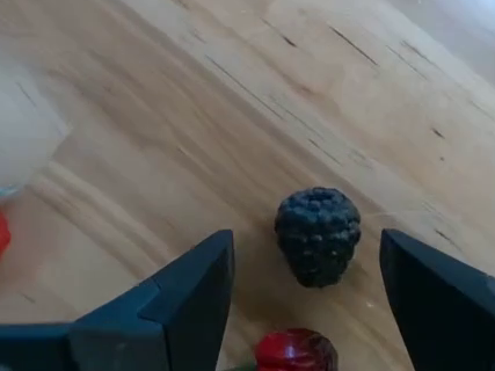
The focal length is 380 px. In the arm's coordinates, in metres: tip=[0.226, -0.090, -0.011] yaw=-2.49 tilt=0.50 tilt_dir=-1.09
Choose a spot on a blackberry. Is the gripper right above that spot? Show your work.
Blackberry: pixel (318, 237)
Spot straight below the gripper: (312, 246)
Offset right in the picture ~ -0.001 m
Offset up in the picture ~ 0.002 m
Picture right, in the arm's axes = (cos(yaw), sin(yaw)) = (cos(-2.49), sin(-2.49)) = (-0.795, -0.606)
Picture up, in the arm's axes = (-sin(yaw), cos(yaw)) = (0.606, -0.795)
Move = offset right * picture right + offset up * picture up = -0.001 * (-0.795, -0.606) + 0.002 * (0.606, -0.795) = (0.002, -0.001) m
Target = tip + move = (0.226, -0.090) + (0.002, -0.001) = (0.228, -0.091) m
Length of the move = sqrt(0.002**2 + (-0.001)**2) = 0.002 m
Lined up (within 0.02 m)? 0.002 < 0.02, so yes
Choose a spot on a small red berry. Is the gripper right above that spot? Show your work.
Small red berry: pixel (295, 359)
Spot straight below the gripper: (312, 246)
Offset right in the picture ~ -0.006 m
Offset up in the picture ~ -0.029 m
Picture right, in the arm's axes = (cos(yaw), sin(yaw)) = (cos(-2.49), sin(-2.49)) = (-0.795, -0.606)
Picture up, in the arm's axes = (-sin(yaw), cos(yaw)) = (0.606, -0.795)
Move = offset right * picture right + offset up * picture up = -0.006 * (-0.795, -0.606) + (-0.029) * (0.606, -0.795) = (-0.013, 0.027) m
Target = tip + move = (0.226, -0.090) + (-0.013, 0.027) = (0.213, -0.063) m
Length of the move = sqrt((-0.013)**2 + 0.027**2) = 0.030 m
Lined up (within 0.02 m)? 0.030 >= 0.02, so no
